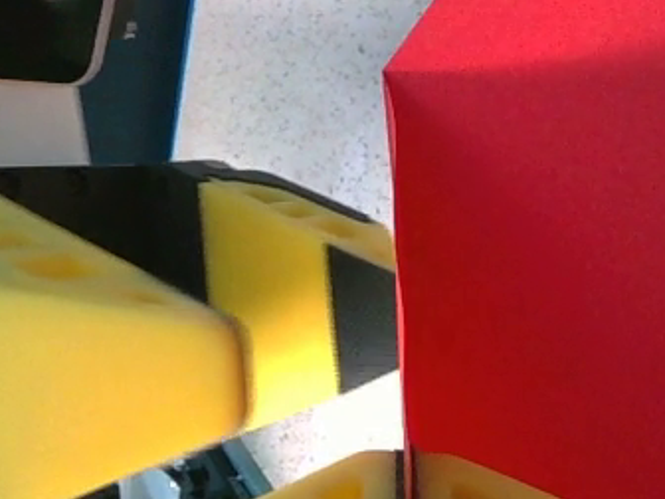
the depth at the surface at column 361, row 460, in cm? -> 8.7 cm.
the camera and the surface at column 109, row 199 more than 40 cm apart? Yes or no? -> No.
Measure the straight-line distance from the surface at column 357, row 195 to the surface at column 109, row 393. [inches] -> 11.6 in.
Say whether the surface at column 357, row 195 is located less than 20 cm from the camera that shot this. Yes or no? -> No.
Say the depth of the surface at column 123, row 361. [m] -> 0.101 m.
